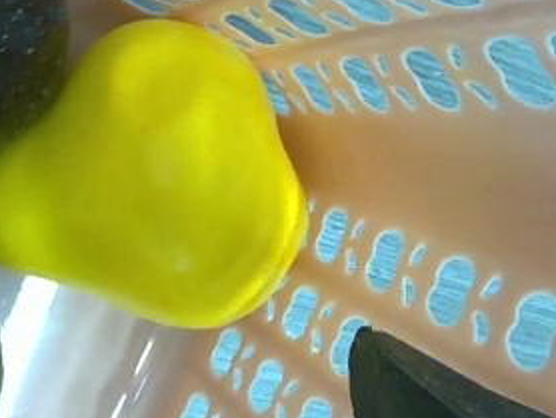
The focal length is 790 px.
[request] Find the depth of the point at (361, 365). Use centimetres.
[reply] I'd say 14.5 cm.
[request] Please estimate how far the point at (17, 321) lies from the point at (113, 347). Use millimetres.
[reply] Best guess: 33 mm.
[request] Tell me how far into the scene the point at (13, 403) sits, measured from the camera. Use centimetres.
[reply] Depth: 23.4 cm.
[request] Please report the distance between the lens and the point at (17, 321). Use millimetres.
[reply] Its depth is about 229 mm.
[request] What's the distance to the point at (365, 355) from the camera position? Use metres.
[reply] Close to 0.142 m.
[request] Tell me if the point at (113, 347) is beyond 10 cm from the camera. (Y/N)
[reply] Y
